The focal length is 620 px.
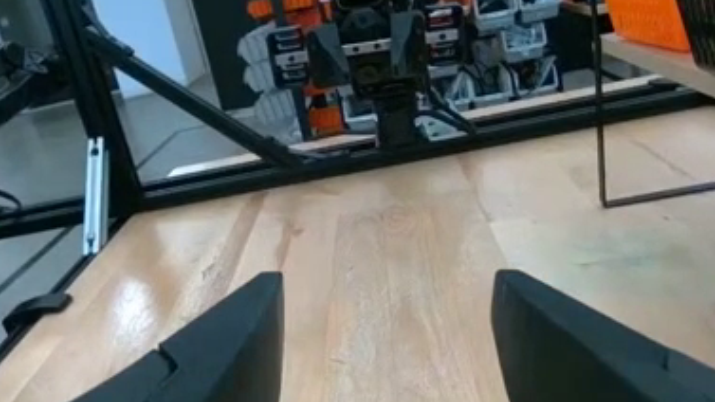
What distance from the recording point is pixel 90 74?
0.715 m

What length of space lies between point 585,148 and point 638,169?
0.085m

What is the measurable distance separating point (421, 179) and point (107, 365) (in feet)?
1.268

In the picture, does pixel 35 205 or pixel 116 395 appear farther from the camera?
pixel 35 205

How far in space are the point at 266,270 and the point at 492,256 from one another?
0.202 m

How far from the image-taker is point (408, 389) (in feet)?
1.218

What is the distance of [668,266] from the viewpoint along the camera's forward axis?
43.9 centimetres

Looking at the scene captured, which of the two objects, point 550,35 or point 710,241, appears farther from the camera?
point 550,35

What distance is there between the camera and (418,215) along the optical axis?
61.0cm

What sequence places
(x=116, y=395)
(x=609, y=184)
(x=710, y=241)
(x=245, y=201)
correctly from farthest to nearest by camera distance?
(x=245, y=201), (x=609, y=184), (x=710, y=241), (x=116, y=395)

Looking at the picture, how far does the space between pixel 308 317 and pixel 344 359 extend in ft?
0.221

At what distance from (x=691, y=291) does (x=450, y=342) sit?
160 millimetres

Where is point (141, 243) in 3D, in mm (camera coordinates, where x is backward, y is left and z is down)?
(-687, 246, 48)

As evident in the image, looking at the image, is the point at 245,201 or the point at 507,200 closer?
the point at 507,200

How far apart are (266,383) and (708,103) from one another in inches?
31.26

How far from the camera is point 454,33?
0.578 meters

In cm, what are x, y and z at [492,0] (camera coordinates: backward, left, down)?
(-220.4, -47.9, -71.7)

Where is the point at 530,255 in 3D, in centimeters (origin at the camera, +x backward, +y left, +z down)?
(-49.1, -13.6, 4.2)

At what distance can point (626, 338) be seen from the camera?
0.079m

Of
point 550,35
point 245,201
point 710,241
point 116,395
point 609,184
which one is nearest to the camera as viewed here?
point 116,395

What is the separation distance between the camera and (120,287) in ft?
1.930

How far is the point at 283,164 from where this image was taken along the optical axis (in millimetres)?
771

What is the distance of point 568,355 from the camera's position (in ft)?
0.263
